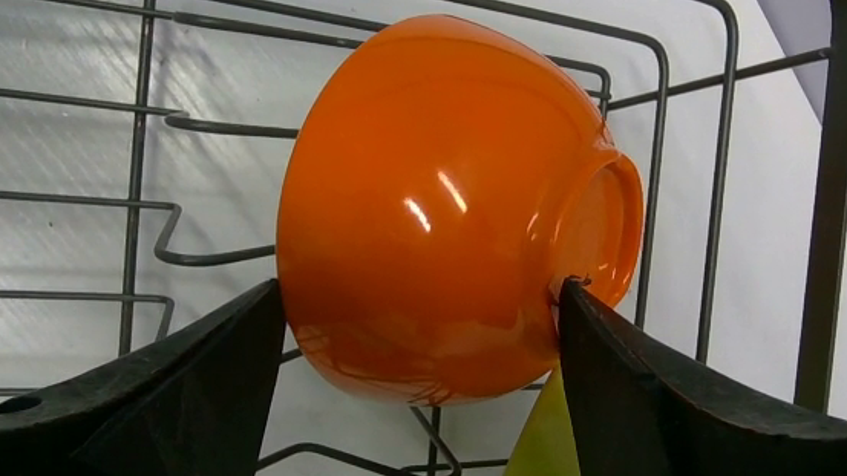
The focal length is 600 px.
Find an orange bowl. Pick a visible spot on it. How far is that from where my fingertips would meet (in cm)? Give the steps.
Where the fingertips would meet: at (419, 298), depth ≈ 14.9 cm
Orange bowl: at (461, 179), depth ≈ 12.5 cm
Ahead = object depth - fingertip depth = 12.5 - 14.9 = -2.4 cm
Right of the fingertips ≈ 1.0 cm
Down from the fingertips ≈ -2.8 cm
Total distance = √(ahead² + right² + down²) = √((-2.4)² + 1.0² + (-2.8)²) = 3.8 cm
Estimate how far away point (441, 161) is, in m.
0.126
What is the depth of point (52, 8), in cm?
20.1
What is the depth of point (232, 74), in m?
0.220
